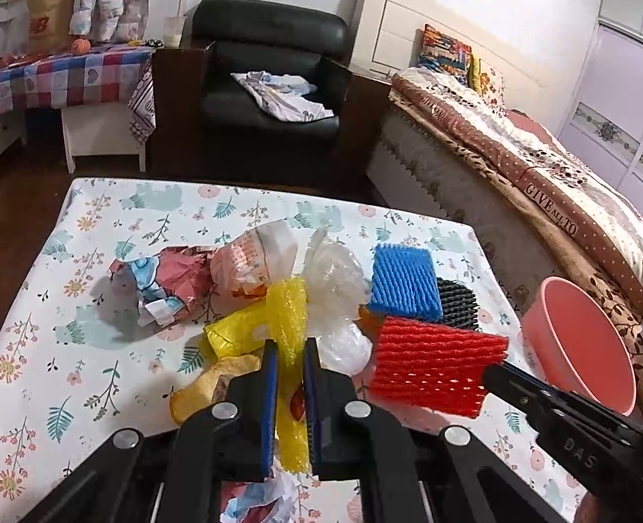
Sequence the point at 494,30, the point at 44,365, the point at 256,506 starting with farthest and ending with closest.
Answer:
the point at 494,30, the point at 44,365, the point at 256,506

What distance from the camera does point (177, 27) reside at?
33.10 inches

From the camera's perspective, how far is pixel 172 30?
0.838m

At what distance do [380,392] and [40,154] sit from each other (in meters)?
1.829

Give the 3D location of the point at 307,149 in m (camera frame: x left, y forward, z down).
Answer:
(0.050, 1.217, -0.441)

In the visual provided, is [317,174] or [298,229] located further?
[317,174]

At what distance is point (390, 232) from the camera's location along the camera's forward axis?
1.233 feet

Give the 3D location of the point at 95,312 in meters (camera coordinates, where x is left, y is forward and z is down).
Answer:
(0.169, 0.197, 0.038)

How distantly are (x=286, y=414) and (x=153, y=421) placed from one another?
0.354 feet

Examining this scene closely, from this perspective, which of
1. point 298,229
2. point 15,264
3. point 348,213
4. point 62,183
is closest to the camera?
point 298,229

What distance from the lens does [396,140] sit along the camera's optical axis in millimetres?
1188

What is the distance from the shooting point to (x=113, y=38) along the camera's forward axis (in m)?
1.037

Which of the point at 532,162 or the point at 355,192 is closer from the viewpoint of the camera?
the point at 532,162

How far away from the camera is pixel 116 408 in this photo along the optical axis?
155mm

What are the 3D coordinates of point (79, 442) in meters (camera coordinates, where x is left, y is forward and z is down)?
(0.142, 0.128, 0.109)

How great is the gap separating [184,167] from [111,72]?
1.626 feet

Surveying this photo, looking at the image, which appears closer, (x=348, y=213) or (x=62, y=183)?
(x=348, y=213)

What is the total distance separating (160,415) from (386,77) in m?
1.795

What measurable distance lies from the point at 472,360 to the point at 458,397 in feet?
0.089

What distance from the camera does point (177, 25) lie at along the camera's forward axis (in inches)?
32.78

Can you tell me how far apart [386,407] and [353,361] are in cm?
6.3

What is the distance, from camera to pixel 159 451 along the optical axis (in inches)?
2.43

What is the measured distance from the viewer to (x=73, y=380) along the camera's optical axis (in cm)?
15.4
